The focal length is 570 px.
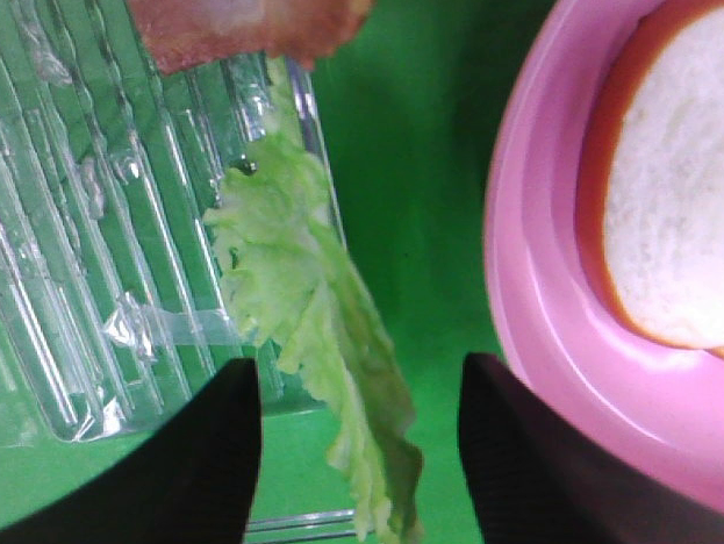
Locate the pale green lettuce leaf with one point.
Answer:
(301,330)

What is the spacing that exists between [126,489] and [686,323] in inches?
5.77

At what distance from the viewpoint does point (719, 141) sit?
14.0 cm

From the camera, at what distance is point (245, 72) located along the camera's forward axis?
16.3 centimetres

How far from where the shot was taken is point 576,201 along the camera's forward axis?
6.43 inches

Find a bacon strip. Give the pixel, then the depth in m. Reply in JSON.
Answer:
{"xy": [243, 22], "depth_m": 0.156}

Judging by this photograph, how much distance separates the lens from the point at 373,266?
18.3 cm

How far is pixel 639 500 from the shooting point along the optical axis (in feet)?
0.229

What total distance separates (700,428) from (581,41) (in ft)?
0.415

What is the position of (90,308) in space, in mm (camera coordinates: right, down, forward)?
(-90, 12, 192)

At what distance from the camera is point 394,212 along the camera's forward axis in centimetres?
17.6

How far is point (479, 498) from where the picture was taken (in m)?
0.108

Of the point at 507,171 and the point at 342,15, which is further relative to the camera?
the point at 507,171

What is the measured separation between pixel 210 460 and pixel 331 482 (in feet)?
0.452

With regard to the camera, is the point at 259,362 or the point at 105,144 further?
the point at 259,362

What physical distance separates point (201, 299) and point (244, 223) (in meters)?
0.032

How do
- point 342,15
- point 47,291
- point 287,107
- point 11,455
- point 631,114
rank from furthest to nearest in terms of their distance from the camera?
point 11,455, point 47,291, point 287,107, point 631,114, point 342,15

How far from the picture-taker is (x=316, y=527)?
0.728ft

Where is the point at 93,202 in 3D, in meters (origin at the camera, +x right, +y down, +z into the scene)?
(-0.084, -0.022, 0.179)
